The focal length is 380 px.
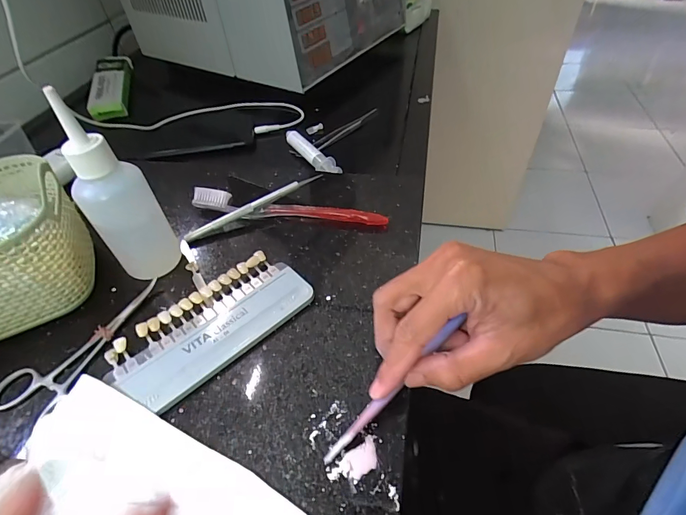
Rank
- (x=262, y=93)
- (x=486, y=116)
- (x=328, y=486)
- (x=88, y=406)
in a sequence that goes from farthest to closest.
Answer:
(x=486, y=116) → (x=262, y=93) → (x=88, y=406) → (x=328, y=486)

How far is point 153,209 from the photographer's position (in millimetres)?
291

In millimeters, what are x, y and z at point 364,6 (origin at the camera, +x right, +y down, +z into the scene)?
(34, -403, 602)

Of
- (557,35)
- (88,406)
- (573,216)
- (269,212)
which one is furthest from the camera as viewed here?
(573,216)

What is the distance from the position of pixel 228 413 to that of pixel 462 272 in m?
0.167

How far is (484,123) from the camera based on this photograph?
115.6 cm

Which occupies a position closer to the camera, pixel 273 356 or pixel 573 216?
pixel 273 356

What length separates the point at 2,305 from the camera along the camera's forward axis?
0.256 m

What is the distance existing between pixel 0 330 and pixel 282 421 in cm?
21.6

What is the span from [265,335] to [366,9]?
22.78 inches

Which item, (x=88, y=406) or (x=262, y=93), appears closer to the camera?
(x=88, y=406)

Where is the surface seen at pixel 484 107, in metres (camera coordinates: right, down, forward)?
(0.422, -0.447, 1.120)

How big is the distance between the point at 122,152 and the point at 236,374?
36.2 centimetres

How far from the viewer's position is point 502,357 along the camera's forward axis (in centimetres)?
20.6

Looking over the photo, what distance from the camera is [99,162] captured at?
0.247 m

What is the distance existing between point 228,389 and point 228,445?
35mm

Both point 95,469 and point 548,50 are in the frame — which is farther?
point 548,50

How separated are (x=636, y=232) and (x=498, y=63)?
0.877 meters

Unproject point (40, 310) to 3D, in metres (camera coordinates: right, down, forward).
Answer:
(-0.220, 0.039, 0.273)

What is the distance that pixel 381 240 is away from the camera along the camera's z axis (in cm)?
33.1

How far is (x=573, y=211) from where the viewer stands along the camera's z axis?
142.0cm

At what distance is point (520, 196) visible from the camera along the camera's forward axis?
1.409 m

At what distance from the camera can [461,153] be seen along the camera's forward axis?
1.204 metres
